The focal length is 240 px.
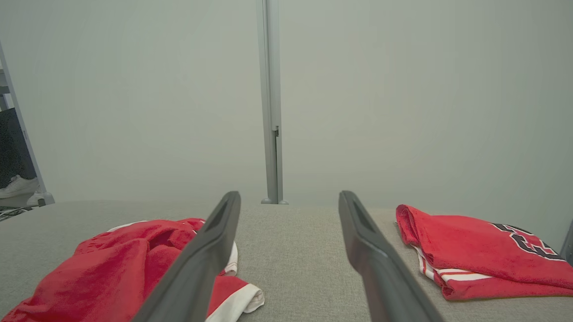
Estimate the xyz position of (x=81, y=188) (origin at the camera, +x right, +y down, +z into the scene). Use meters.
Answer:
(-0.858, 0.113, 0.980)

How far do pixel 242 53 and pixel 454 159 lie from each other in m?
0.736

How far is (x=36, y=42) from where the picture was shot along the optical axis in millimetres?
837

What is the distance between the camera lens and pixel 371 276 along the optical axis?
0.070 metres

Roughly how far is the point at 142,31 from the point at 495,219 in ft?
4.275

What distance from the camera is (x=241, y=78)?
791 mm

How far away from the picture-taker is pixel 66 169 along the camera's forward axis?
3.164 feet

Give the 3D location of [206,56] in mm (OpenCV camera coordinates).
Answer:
(-254, -331, 786)

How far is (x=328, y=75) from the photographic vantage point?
29.21 inches

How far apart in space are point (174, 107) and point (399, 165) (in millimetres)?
777

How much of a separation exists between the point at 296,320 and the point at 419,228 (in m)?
0.233

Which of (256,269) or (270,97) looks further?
(270,97)

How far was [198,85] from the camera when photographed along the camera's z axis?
2.669ft

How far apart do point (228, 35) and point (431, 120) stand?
0.666 metres

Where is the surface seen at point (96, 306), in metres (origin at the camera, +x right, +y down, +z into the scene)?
(-0.173, 0.132, 0.205)

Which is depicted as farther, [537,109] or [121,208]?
[537,109]

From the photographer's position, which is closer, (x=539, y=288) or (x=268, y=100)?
(x=539, y=288)

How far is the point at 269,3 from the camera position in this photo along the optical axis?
72.0 centimetres

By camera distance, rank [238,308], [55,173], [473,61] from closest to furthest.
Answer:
[238,308]
[473,61]
[55,173]

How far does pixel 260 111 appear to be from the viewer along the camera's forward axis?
0.810 metres

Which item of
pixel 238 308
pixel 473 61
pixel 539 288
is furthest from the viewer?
pixel 473 61

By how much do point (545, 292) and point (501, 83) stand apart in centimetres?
63.1

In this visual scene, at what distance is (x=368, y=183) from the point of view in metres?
0.807
